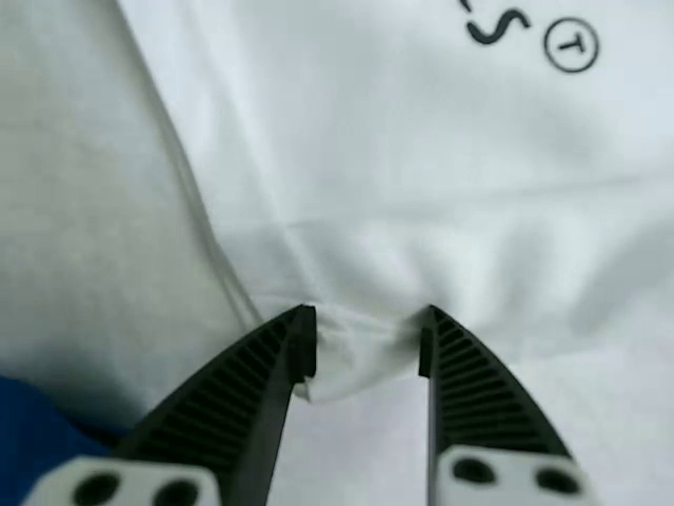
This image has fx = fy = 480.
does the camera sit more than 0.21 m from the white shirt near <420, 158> no
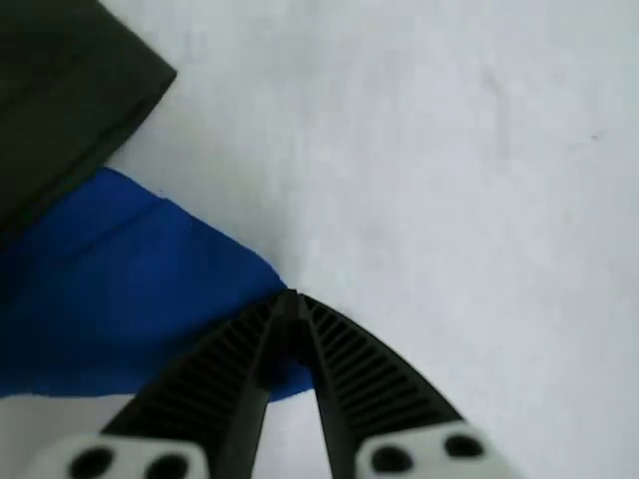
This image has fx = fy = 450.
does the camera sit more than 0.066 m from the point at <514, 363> yes
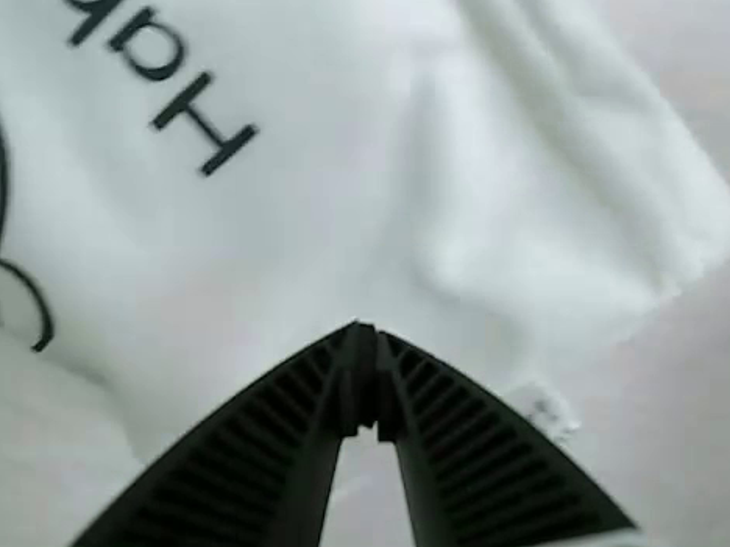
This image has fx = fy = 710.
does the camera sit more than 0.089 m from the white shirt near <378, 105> yes
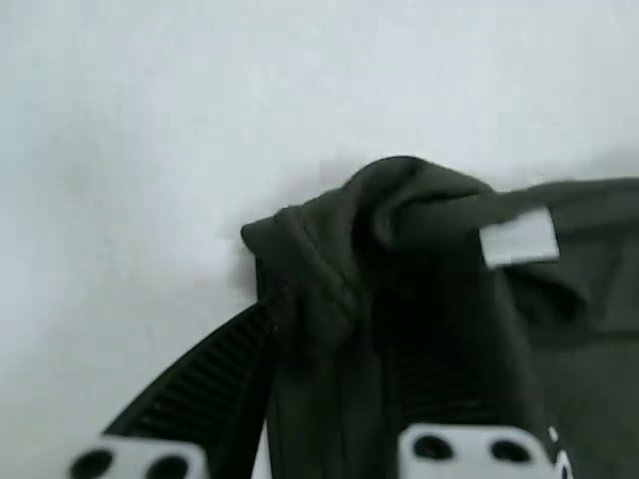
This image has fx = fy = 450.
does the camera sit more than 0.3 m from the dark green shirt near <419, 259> no
